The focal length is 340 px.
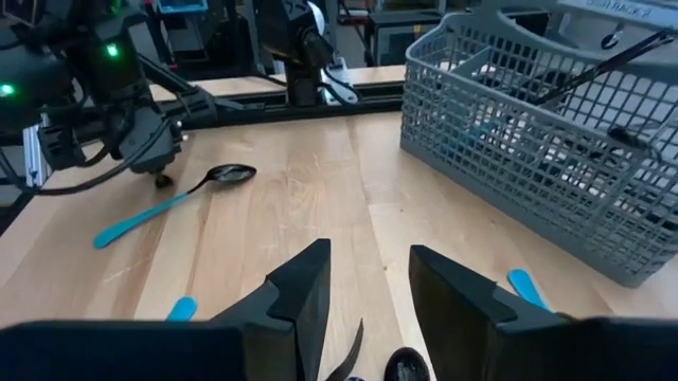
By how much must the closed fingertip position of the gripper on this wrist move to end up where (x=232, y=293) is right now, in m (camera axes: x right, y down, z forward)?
(-0.113, 0.076, 0.214)

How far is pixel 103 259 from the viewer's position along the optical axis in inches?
14.06

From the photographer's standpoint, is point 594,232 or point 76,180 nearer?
point 594,232

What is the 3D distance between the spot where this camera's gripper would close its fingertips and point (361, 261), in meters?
0.24

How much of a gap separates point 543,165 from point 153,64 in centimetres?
50.5

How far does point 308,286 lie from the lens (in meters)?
0.07

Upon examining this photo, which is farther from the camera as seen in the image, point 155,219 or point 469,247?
point 155,219

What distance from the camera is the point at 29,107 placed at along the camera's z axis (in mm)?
280

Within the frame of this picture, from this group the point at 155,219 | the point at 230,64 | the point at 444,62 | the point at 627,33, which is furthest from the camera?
the point at 230,64

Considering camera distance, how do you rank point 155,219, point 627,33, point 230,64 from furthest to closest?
point 230,64 → point 155,219 → point 627,33

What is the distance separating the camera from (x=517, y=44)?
0.38 meters

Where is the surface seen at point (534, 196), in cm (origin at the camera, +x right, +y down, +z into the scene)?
(19.6, 0.3, 34.6)

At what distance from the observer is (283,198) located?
0.42 metres

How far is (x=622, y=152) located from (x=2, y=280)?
57.9 centimetres

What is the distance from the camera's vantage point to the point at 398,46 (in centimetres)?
213.1

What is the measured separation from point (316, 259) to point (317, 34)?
1.533ft

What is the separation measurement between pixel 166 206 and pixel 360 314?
27.0 centimetres

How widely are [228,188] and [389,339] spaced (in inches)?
10.60

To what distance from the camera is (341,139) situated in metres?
0.51

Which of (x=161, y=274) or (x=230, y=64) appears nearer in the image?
(x=161, y=274)

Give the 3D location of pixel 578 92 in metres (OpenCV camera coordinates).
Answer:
(0.245, -0.104, 0.350)

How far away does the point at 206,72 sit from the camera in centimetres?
243.6

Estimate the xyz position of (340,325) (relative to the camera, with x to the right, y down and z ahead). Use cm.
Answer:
(-0.1, 11.4, 29.6)

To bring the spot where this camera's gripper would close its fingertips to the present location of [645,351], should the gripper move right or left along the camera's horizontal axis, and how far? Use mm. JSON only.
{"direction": "right", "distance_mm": 21}

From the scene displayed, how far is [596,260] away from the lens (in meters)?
0.32

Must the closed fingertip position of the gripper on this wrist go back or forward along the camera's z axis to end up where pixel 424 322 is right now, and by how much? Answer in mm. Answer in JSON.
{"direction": "back", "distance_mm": 19}

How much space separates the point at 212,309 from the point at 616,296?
0.37 meters
